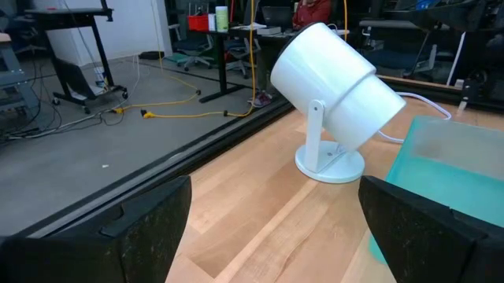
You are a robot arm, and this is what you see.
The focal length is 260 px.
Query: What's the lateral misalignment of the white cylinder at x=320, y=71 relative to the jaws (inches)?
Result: right 2.7
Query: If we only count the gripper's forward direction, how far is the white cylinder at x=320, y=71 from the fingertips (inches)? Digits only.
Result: 8.5
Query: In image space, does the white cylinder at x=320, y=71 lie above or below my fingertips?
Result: above
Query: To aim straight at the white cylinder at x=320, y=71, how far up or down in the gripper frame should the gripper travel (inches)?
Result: up 1.3
